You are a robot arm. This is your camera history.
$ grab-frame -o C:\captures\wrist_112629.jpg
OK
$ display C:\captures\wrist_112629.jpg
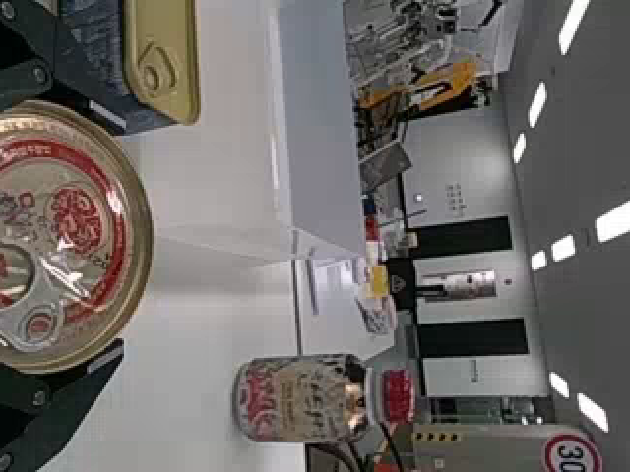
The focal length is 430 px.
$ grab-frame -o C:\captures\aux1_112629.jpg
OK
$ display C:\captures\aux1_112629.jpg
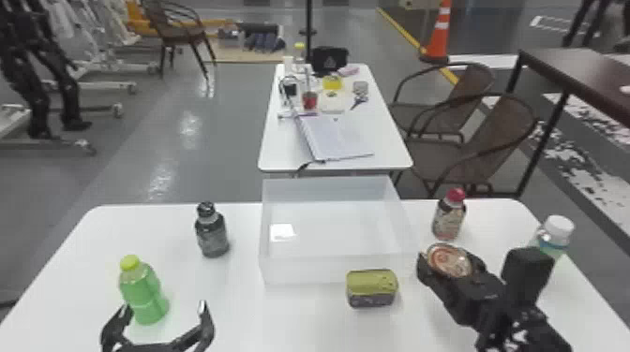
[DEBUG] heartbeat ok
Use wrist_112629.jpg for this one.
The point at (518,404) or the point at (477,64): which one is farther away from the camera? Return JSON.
{"answer": "point at (518,404)"}
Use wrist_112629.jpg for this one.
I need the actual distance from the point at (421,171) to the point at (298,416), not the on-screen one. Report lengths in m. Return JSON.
{"answer_m": 8.22}
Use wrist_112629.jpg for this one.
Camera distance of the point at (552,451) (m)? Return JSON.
{"answer_m": 3.69}
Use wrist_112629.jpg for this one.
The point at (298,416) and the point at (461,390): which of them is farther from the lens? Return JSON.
{"answer": "point at (461,390)"}
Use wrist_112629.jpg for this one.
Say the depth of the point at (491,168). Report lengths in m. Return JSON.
{"answer_m": 7.78}
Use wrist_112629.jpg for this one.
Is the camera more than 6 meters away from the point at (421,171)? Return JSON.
{"answer": true}
